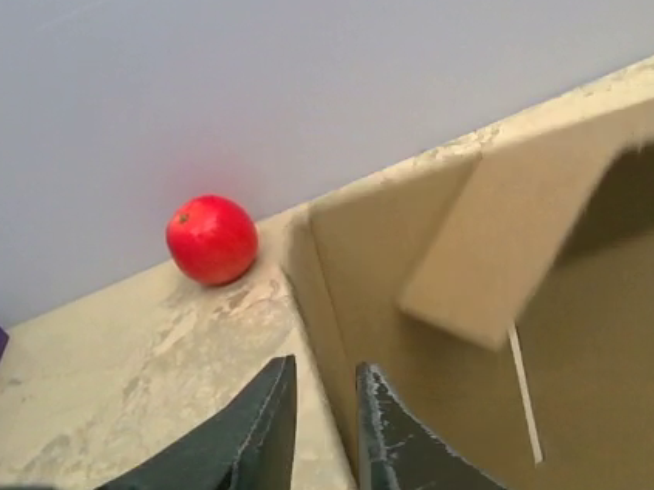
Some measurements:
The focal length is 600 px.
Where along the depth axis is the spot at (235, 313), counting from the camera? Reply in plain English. The estimated depth of the spot at (235, 313) from the camera is 52.6 cm.
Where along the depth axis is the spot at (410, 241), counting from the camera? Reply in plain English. The estimated depth of the spot at (410, 241) from the camera is 20.2 cm.
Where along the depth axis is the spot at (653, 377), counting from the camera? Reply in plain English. The estimated depth of the spot at (653, 377) from the camera is 23.3 cm.
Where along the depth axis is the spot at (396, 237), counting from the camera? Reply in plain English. The estimated depth of the spot at (396, 237) from the camera is 20.1 cm.
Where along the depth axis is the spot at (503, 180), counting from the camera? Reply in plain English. The estimated depth of the spot at (503, 180) from the camera is 20.8 cm.
